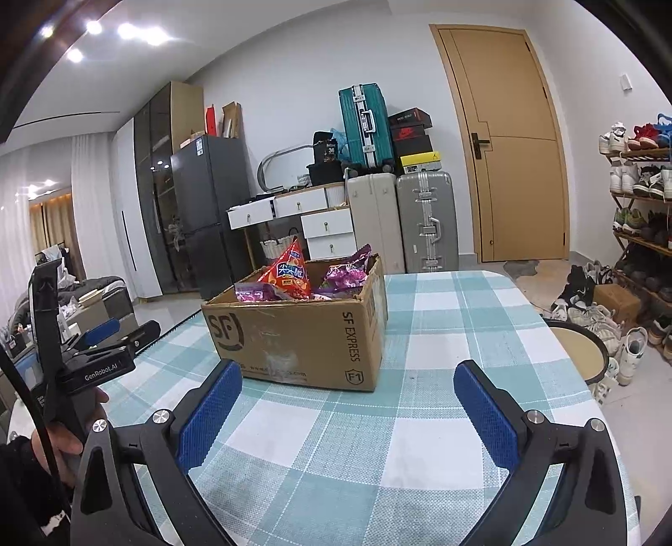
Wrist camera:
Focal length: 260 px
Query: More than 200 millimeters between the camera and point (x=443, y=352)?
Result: Yes.
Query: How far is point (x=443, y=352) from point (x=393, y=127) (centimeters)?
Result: 169.0 centimeters.
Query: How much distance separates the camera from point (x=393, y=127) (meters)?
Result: 1.476 meters.
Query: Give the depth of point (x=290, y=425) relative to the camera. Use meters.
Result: 0.212 meters.
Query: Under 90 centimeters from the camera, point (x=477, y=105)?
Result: No.
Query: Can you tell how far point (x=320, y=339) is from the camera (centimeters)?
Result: 22.9 centimeters.
